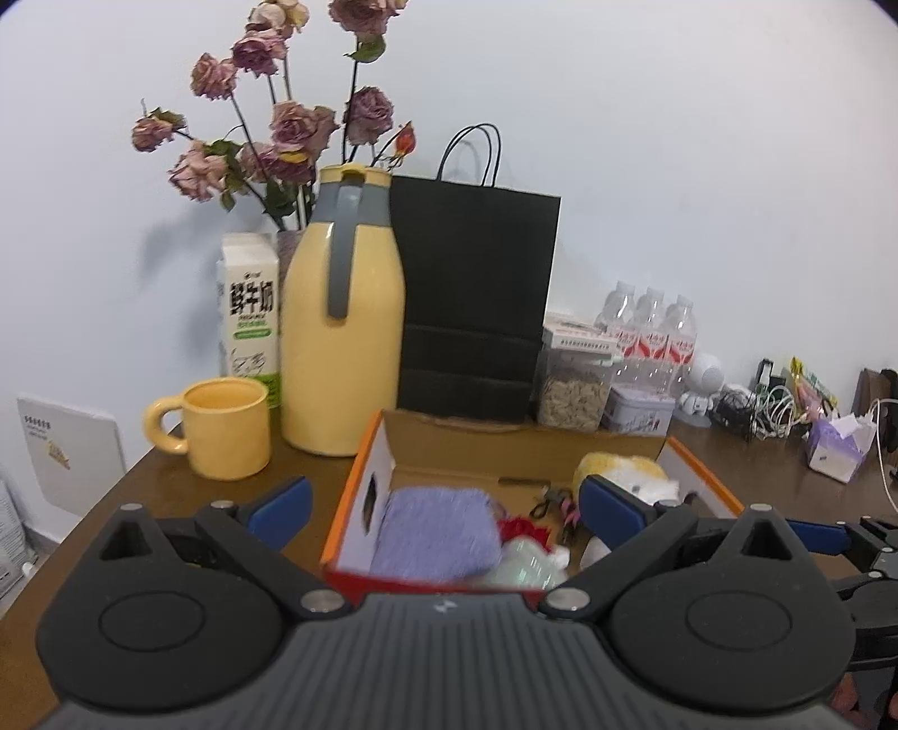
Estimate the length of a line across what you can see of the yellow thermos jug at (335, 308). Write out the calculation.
True size ≈ 13.6 cm
Edge pixels: (281, 304), (404, 315)
Size in the image = √((404 − 281)² + (315 − 304)²) = 123 px
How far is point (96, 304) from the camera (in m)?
0.625
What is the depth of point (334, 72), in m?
0.535
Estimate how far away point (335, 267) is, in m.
0.359
